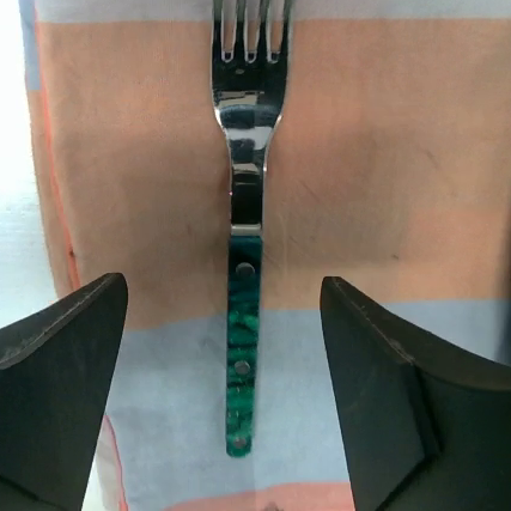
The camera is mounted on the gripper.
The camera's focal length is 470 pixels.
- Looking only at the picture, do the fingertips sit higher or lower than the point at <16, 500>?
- higher
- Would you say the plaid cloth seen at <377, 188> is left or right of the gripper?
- right
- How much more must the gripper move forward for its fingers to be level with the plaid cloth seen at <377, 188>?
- 33 millimeters
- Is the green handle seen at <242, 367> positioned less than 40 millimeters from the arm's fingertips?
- no
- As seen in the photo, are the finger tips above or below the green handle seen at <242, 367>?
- above
